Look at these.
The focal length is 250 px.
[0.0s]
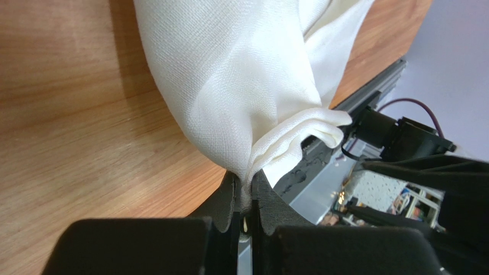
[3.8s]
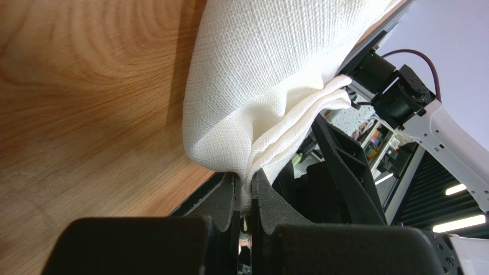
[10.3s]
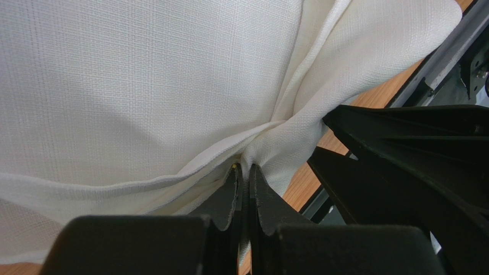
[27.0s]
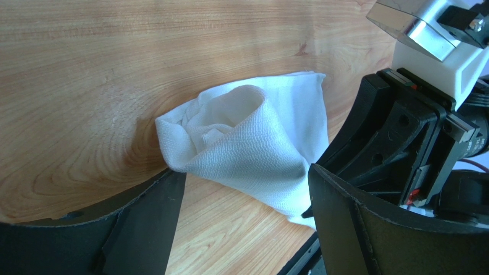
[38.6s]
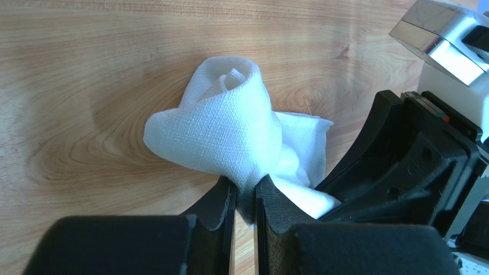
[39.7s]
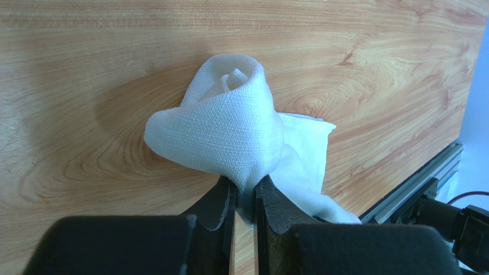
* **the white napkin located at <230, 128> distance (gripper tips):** 1.8 inches
